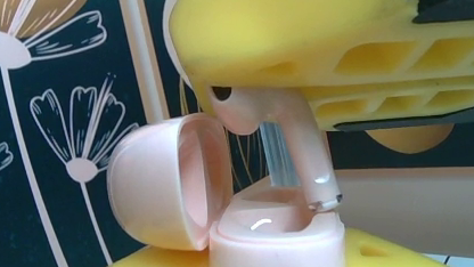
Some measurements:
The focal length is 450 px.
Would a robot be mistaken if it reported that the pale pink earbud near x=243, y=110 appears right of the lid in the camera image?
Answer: No
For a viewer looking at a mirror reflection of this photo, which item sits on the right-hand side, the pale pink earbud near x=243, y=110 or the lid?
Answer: The lid
